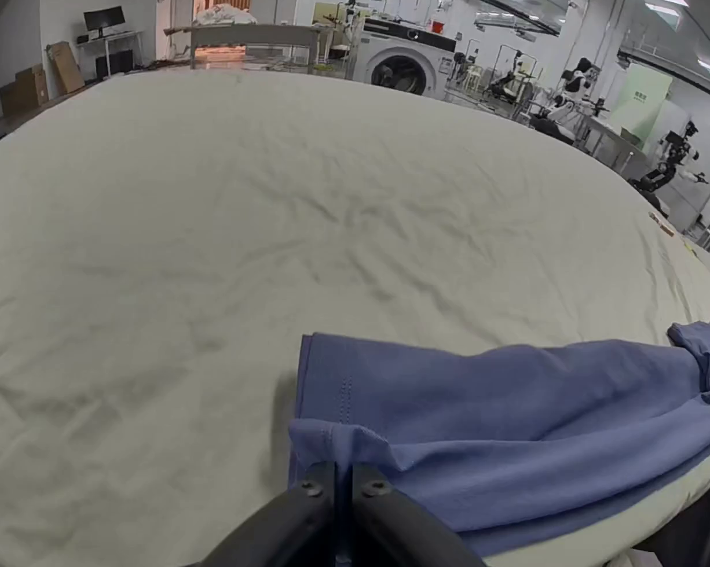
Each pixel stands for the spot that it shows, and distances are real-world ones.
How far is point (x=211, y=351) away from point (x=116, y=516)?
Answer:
It comes to 105 mm.
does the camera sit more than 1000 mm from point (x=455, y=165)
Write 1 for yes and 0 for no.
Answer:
0
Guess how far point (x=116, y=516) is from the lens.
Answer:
Maybe 98 mm.
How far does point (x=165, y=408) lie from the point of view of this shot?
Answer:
It's about 143 mm away.
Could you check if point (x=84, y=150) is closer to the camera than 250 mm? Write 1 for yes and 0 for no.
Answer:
0
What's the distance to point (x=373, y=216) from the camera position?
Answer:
The depth is 311 mm.
